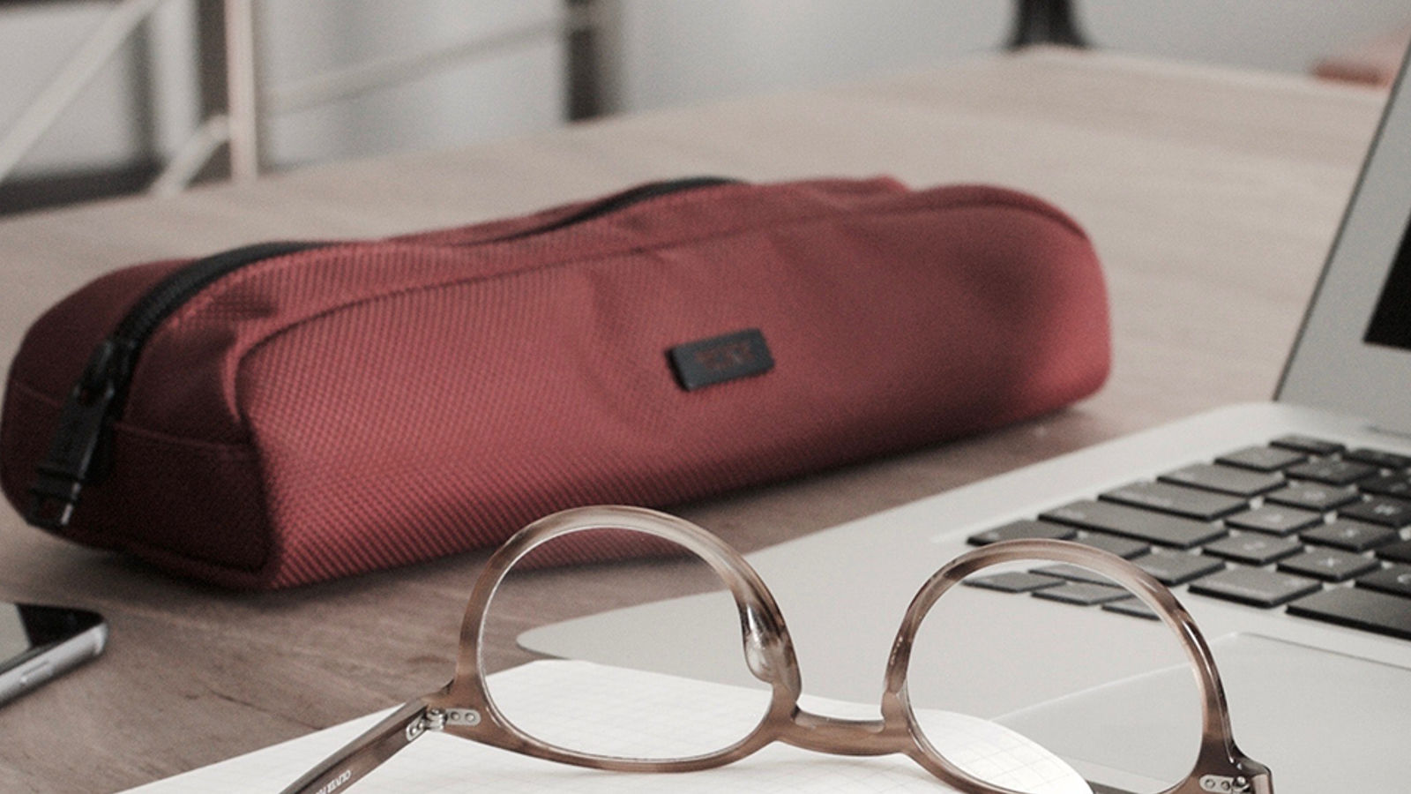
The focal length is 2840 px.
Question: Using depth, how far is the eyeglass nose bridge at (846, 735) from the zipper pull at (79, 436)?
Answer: approx. 7.7 inches

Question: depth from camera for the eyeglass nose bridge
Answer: approx. 17.0 inches

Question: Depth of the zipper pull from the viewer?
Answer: approx. 21.9 inches

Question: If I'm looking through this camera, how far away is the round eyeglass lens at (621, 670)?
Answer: approx. 18.7 inches

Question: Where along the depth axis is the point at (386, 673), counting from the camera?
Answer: approx. 20.5 inches

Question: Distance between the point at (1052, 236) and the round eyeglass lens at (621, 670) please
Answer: approx. 9.4 inches

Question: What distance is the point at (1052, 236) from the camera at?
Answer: approx. 26.6 inches

